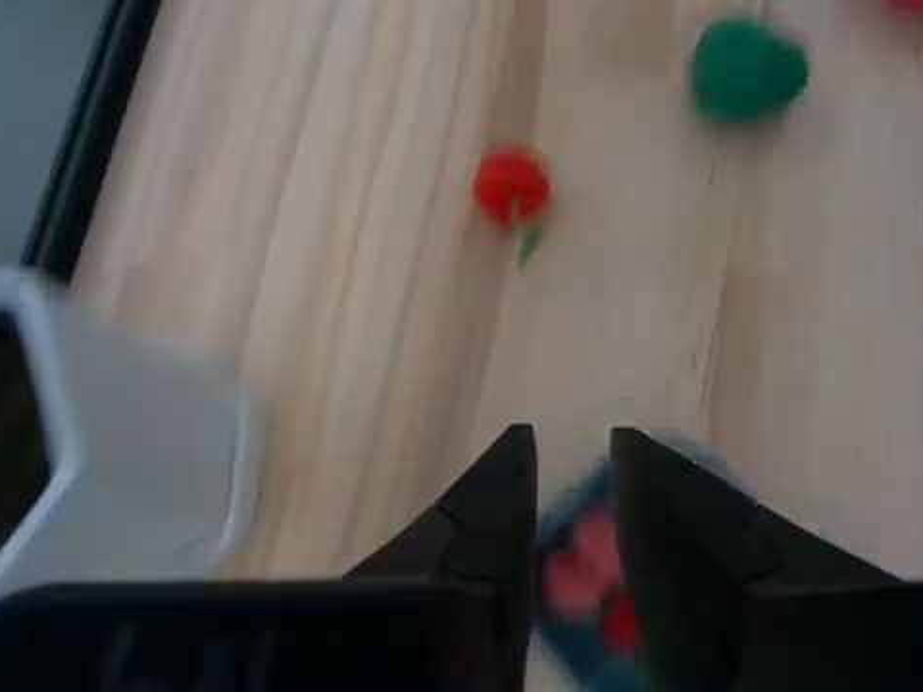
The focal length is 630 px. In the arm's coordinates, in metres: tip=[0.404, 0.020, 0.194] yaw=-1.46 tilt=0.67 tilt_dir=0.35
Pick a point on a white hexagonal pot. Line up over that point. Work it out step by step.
White hexagonal pot: pixel (89, 462)
Going straight down, the gripper lands at: (616, 513)
Offset right in the picture: about -0.167 m
Offset up in the picture: about 0.012 m
Picture right, in the arm's axes = (cos(yaw), sin(yaw)) = (cos(-1.46), sin(-1.46)) = (0.111, -0.994)
Picture up, in the arm's axes = (-sin(yaw), cos(yaw)) = (0.994, 0.111)
Move = offset right * picture right + offset up * picture up = -0.167 * (0.111, -0.994) + 0.012 * (0.994, 0.111) = (-0.007, 0.167) m
New position = tip + move = (0.404, 0.020) + (-0.007, 0.167) = (0.397, 0.187) m
Length of the move = sqrt((-0.007)^2 + 0.167^2) = 0.167 m
Lined up already (within 0.02 m)? 0.167 >= 0.02, so no
